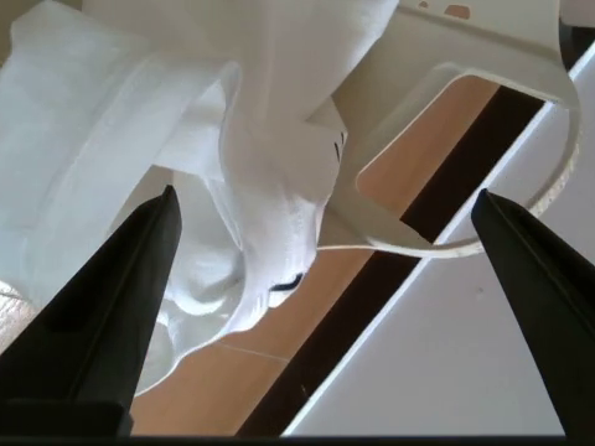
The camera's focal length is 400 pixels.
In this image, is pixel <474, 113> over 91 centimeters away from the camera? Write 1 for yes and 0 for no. 0
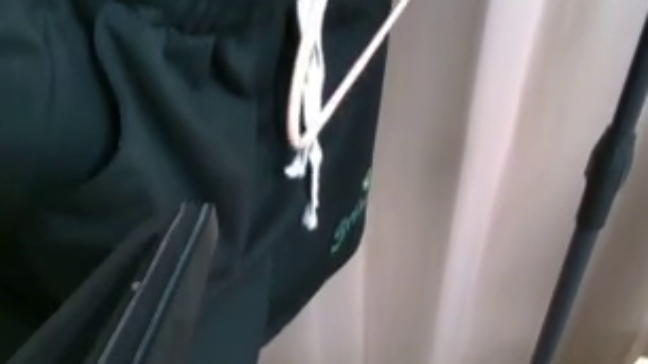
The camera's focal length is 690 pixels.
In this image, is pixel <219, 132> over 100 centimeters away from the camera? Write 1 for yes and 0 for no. 0
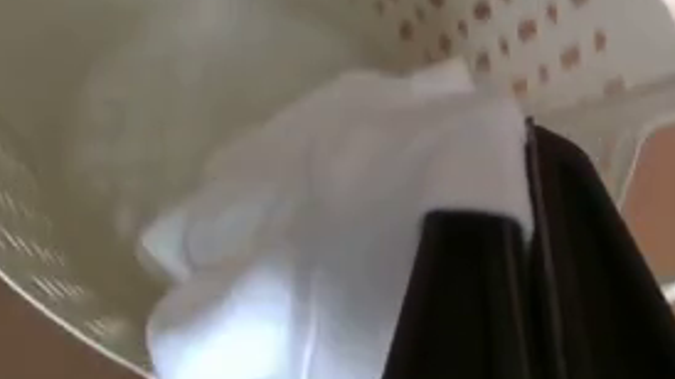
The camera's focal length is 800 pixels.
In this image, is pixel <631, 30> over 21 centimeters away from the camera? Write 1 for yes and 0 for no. 1
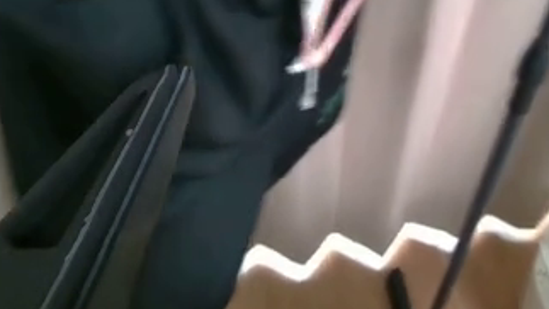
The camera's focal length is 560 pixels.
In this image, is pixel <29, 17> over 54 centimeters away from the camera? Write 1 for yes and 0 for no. 0
